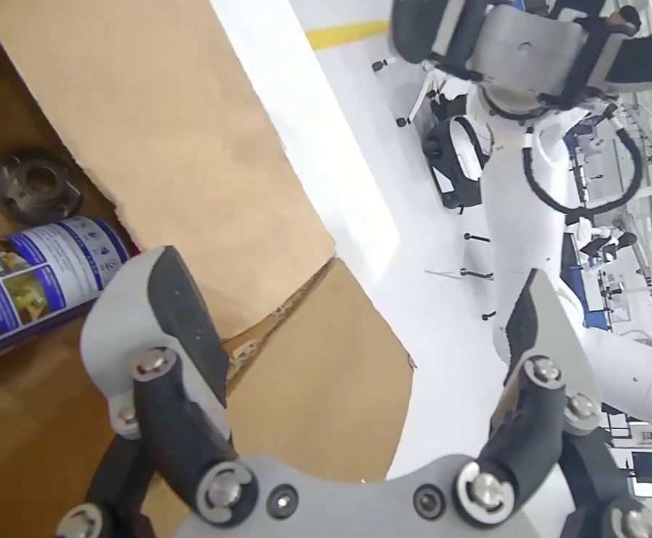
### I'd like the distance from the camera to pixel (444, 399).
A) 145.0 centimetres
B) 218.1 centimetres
B)

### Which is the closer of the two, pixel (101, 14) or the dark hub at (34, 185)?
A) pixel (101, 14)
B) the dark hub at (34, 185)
A)

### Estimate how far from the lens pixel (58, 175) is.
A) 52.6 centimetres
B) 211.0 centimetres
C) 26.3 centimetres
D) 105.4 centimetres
C)

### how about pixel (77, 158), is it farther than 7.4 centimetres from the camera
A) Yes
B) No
A)

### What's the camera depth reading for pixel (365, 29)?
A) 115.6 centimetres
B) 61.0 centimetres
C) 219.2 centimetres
C)

